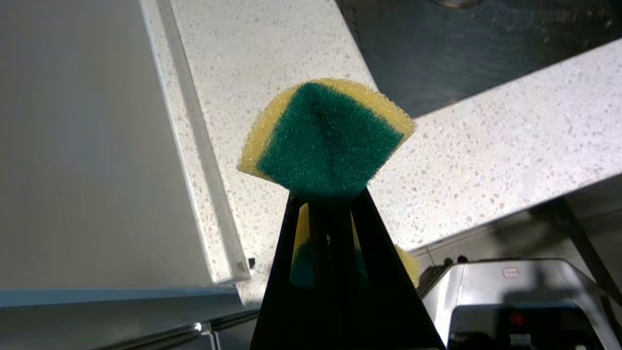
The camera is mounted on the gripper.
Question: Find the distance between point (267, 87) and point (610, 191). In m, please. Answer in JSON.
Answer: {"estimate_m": 0.833}

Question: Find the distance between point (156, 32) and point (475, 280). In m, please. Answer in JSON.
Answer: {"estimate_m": 0.824}

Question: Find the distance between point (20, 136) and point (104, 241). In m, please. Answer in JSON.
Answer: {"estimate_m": 0.052}

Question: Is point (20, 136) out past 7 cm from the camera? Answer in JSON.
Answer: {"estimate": true}

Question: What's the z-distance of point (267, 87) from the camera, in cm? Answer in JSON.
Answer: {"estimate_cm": 32.2}

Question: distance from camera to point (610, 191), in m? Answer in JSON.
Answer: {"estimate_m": 0.798}

